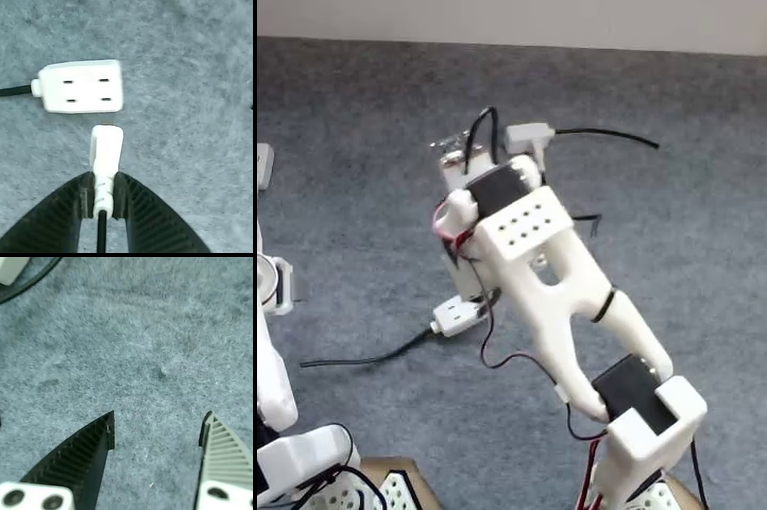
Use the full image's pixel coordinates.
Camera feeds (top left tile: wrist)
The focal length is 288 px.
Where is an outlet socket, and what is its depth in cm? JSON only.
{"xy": [80, 86], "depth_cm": 19.1}
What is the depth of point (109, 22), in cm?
19.5
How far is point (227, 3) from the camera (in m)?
0.183
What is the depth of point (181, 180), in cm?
23.1
